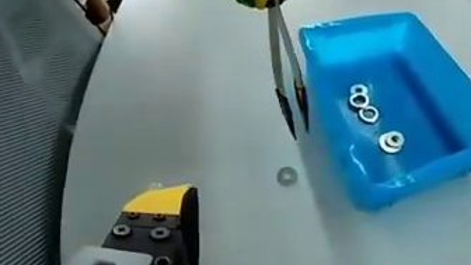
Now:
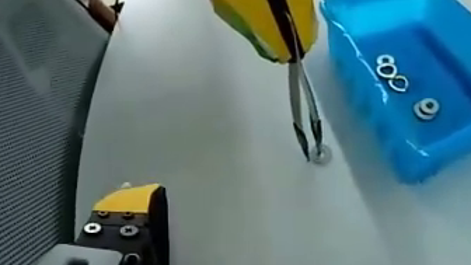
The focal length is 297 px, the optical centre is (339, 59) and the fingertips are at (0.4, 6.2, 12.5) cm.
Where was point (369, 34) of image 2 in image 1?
[346, 63]
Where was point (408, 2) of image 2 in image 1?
[388, 33]
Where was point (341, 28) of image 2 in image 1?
[318, 56]
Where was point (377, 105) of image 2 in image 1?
[344, 134]
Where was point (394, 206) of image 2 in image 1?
[351, 232]
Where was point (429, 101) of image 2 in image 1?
[395, 134]
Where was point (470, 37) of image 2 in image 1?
[443, 74]
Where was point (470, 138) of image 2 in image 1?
[429, 176]
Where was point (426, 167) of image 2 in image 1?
[385, 200]
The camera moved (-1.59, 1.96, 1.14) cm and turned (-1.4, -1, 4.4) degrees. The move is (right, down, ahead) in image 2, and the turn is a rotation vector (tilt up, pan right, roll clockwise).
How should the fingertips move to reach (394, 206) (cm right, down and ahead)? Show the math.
Match in image 1: (351, 232)
Lens distortion: too large to triangulate
Depth ≈ 17.4 cm
Right of the camera ≈ 3.6 cm
Down from the camera ≈ 9.6 cm
Offset = (right, down, depth) − fingertips = (3.6, 9.6, 17.4) − (0.4, 6.2, 12.5) = (3.2, 3.4, 4.9) cm
Between the fingers? no
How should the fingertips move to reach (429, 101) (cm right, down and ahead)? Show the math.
Match in image 1: (395, 134)
Lens distortion: small
Without the rotation = (395, 134) rotated by (1.4, 1, -4.4) degrees = (405, 122)
Shift in x = 405 − 429 = -24 px
Pixels from centre = 405 − 339 = 66 px
Depth = (focal length × move right − pixels from centre × move ahead) / shift = (297 × (-1.59) − 66 × 1.14) / (-24) = (-472.23 − 75.24) / (-24) = -547.47 / (-24) = 22.8 cm
Right of the camera ≈ 7.2 cm
Down from the camera ≈ 3.3 cm
Offset = (right, down, depth) − fingertips = (7.2, 3.3, 22.8) − (0.4, 6.2, 12.5) = (6.8, -2.9, 10.3) cm
Between the fingers? no
